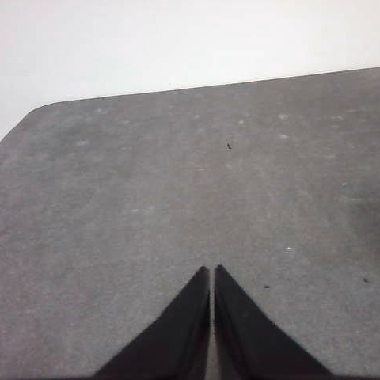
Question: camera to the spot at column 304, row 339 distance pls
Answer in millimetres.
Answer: 227 mm

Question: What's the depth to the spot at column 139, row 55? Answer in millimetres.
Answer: 663 mm

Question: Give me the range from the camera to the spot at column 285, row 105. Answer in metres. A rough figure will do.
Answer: 0.57 m

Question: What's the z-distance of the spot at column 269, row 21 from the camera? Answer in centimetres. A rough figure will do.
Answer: 64 cm

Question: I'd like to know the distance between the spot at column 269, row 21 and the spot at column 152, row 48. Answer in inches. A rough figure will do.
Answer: 8 in

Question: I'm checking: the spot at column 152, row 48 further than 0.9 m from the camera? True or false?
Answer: false

